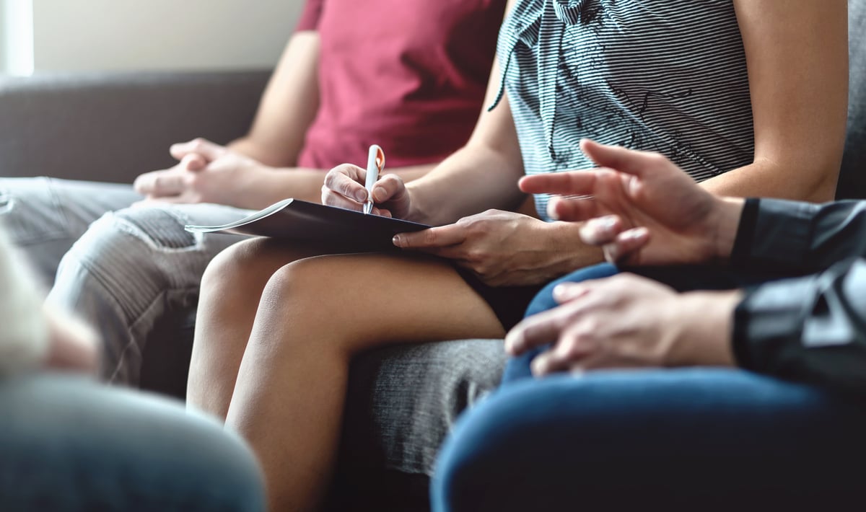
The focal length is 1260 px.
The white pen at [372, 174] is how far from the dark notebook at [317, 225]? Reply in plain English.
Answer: As the crow flies, the dark notebook at [317, 225] to the white pen at [372, 174] is 0.17 metres.
